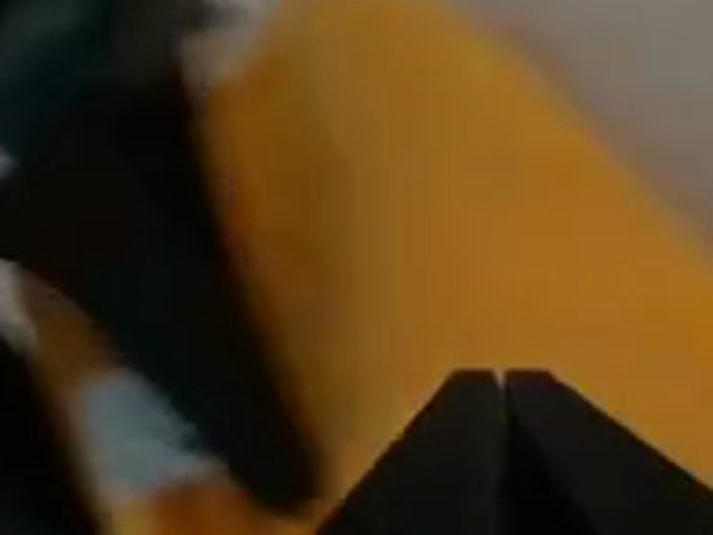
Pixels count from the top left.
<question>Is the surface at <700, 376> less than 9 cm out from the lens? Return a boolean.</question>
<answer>False</answer>
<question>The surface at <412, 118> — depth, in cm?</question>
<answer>19.6 cm.</answer>
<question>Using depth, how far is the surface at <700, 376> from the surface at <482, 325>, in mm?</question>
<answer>35 mm.</answer>
